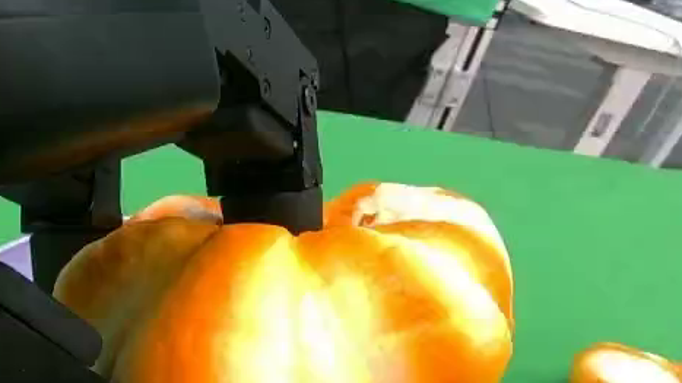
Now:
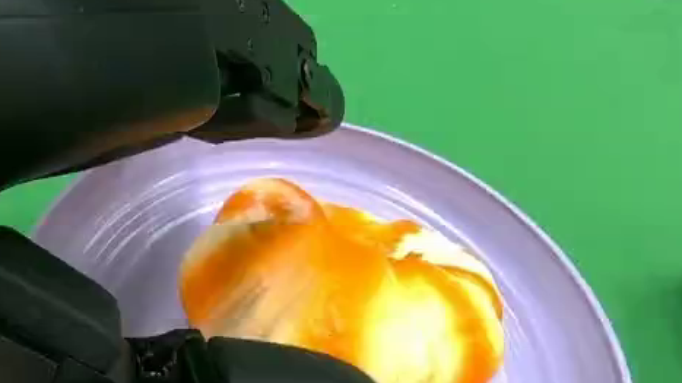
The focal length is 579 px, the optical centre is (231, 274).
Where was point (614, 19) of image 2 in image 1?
[498, 163]
